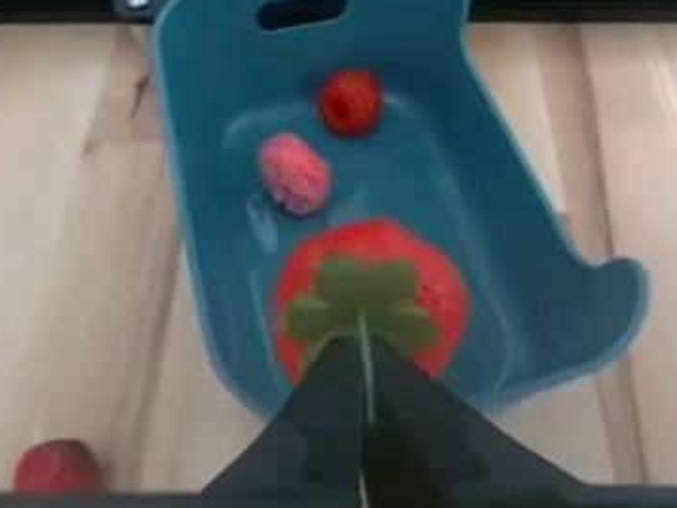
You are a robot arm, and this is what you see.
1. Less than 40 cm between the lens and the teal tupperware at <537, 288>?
yes
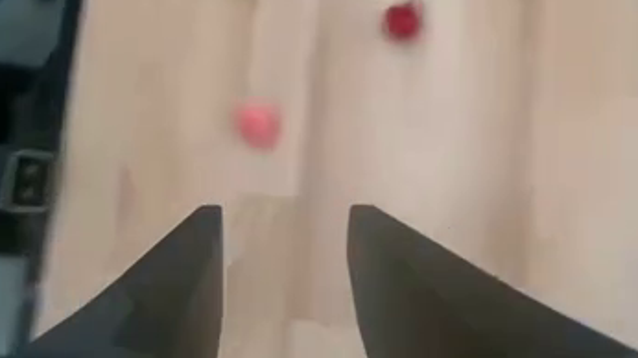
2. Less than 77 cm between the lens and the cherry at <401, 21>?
yes
